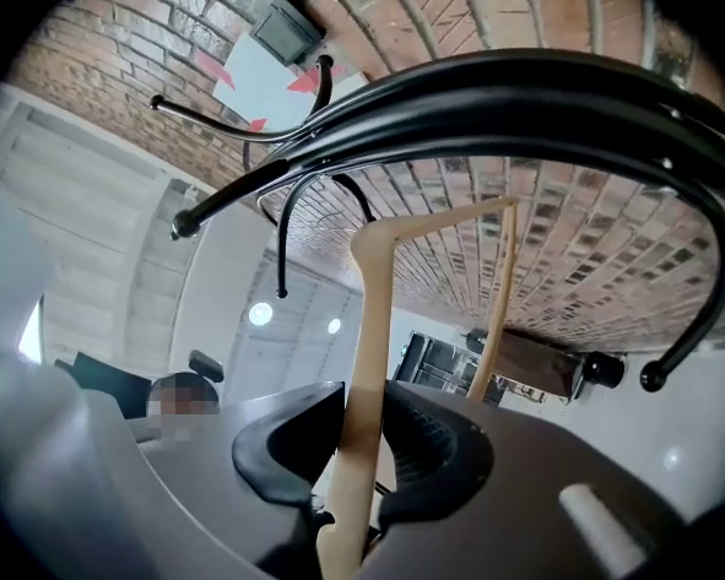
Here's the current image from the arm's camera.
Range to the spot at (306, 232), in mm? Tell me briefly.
Relative to the camera, the spot at (306, 232) sits at a depth of 1144 millimetres.

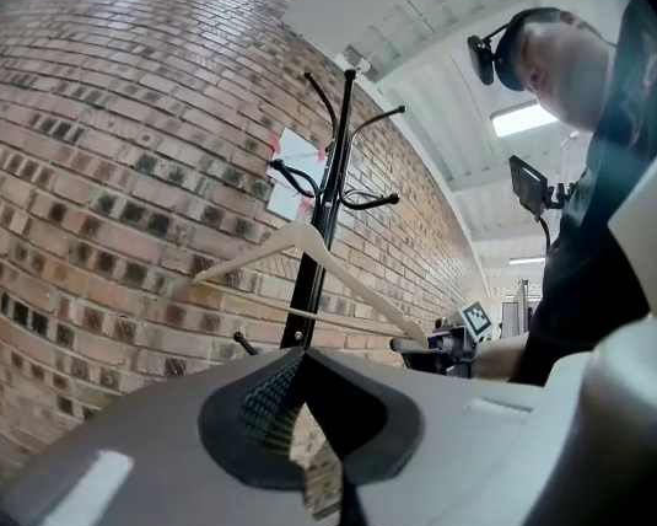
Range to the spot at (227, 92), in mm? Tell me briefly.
Relative to the camera, the spot at (227, 92) sits at a depth of 389 millimetres.

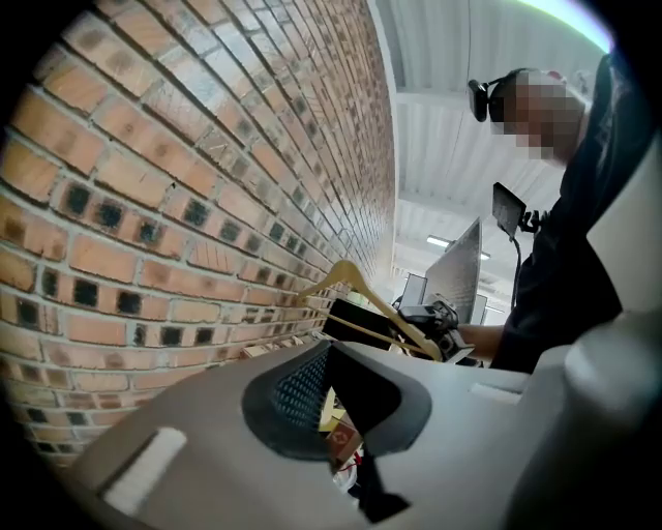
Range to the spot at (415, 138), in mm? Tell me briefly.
Relative to the camera, the spot at (415, 138) sits at a depth of 1334 millimetres.

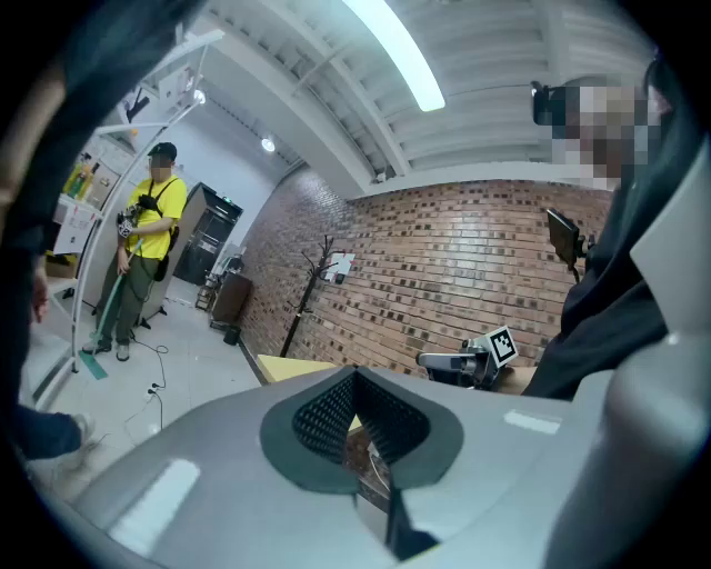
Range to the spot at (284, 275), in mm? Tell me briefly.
Relative to the camera, the spot at (284, 275) sits at a depth of 2232 millimetres.

